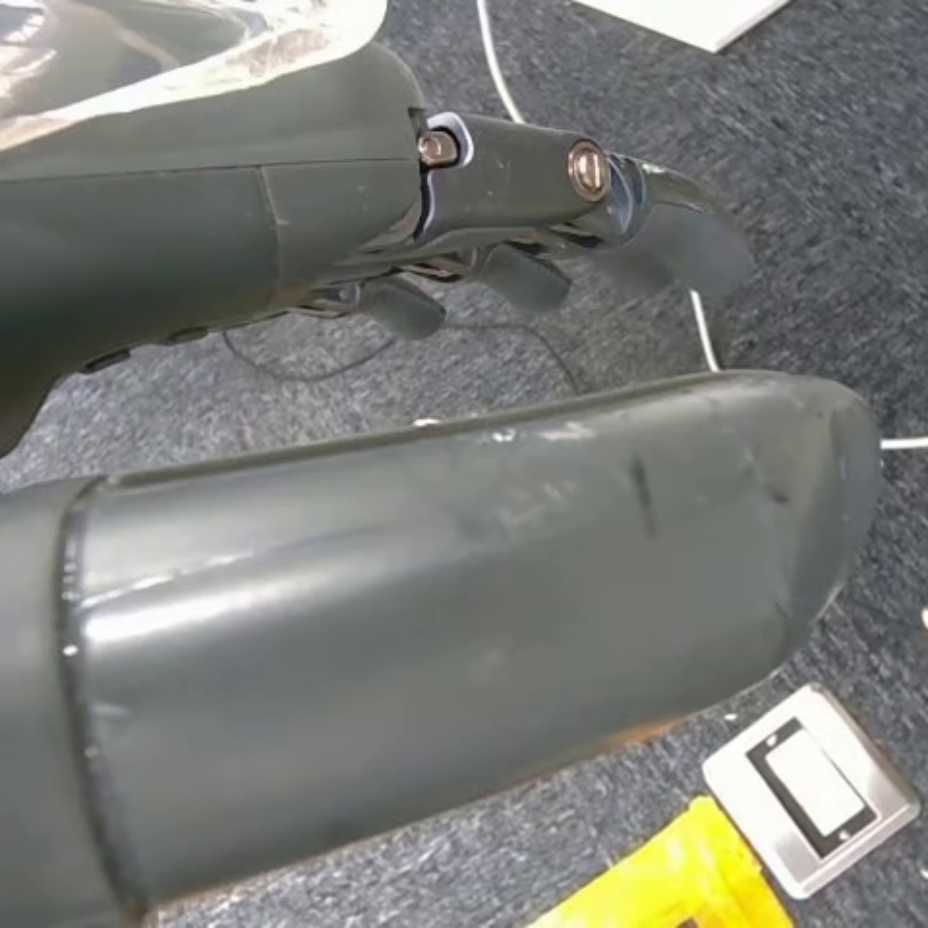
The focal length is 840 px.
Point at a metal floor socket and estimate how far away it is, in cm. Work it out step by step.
Location: (814, 797)
Endpoints: (744, 838), (871, 743)
Span in the image = √((871 - 744)² + (838 - 743)²) = 159 px
True span ≈ 12.1 cm
Depth = focal length · true span / span in the image = 840 · 12.1 / 159 = 63.9 cm
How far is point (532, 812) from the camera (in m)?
0.69
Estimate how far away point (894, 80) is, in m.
0.89
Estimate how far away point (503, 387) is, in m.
0.88
